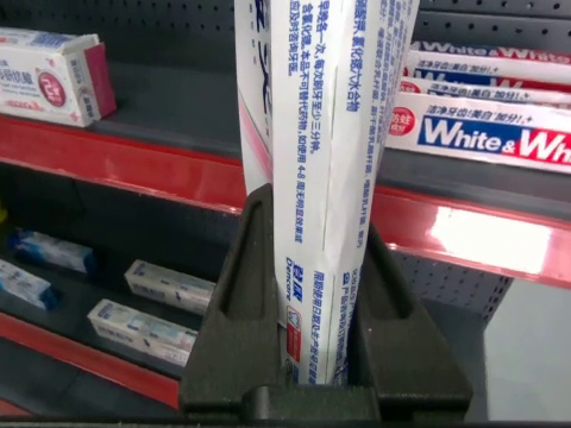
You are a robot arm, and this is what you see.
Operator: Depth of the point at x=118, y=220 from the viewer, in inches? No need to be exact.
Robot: 35 inches
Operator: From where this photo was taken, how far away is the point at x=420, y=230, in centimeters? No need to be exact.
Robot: 26 centimeters
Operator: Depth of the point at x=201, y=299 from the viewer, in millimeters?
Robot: 688 millimeters
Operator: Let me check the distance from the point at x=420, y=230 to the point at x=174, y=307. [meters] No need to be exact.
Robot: 0.58 meters
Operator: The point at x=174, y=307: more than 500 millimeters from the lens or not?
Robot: Yes
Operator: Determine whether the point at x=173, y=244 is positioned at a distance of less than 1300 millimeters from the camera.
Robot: Yes
